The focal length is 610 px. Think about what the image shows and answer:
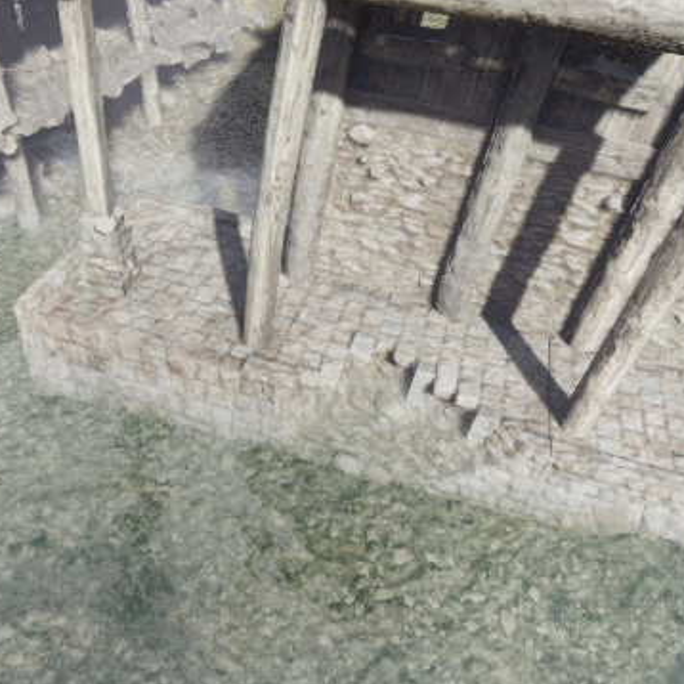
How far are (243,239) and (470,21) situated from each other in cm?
495

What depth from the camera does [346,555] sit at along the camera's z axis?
320 inches

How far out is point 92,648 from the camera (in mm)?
6649

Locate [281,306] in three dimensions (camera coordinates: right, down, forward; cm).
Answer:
(-102, -52, 999)

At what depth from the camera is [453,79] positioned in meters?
8.67

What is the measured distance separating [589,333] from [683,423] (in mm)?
1846

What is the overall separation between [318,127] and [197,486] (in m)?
5.42

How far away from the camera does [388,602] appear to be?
7.67 m

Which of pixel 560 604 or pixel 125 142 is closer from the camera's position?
pixel 560 604

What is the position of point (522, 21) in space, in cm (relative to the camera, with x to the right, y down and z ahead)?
(160, -287, 628)

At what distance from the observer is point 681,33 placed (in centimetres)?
603

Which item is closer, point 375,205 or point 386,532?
point 386,532

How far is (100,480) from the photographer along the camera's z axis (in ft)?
28.0

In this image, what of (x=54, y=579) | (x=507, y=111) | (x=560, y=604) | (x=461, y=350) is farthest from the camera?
(x=461, y=350)

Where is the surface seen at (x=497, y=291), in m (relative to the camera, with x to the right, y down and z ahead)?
(2.43, -0.73, 10.34)

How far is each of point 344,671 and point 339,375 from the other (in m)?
3.99

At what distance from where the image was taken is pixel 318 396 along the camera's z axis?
9.47m

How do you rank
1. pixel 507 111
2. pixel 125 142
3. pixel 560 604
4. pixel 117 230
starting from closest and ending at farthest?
pixel 560 604 → pixel 507 111 → pixel 117 230 → pixel 125 142

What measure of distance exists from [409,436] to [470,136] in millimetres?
4302

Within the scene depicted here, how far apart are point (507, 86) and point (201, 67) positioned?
38.9ft

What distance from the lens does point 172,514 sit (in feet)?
27.1

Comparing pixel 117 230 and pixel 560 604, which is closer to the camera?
pixel 560 604

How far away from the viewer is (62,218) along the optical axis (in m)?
13.4
